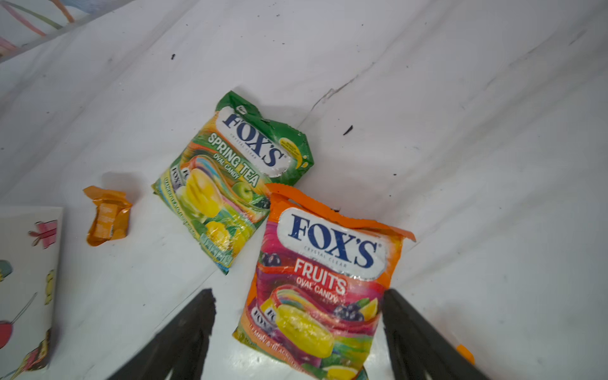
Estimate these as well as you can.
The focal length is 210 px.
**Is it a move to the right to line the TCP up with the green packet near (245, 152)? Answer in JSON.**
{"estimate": false}

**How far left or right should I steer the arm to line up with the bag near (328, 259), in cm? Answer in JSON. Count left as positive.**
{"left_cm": -2.4}

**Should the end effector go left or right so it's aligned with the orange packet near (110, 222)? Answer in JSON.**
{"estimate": "left"}

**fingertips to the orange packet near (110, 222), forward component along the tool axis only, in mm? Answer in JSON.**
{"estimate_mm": 152}

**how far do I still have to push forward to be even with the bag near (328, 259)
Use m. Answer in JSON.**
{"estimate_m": 0.066}

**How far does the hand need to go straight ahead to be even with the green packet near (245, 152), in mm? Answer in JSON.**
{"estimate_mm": 147}

